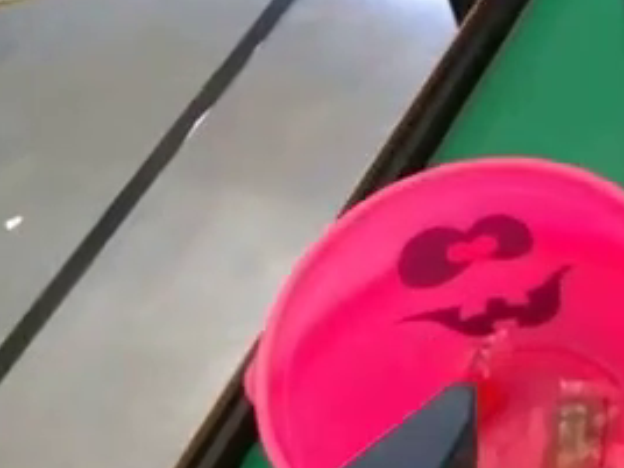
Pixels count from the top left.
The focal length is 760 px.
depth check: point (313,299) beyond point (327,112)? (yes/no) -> No
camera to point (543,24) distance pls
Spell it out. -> Forty-seven centimetres
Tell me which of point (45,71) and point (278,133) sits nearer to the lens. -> Point (278,133)
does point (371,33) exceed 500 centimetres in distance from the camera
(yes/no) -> No
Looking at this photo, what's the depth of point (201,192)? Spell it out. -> One hundred eighty-five centimetres
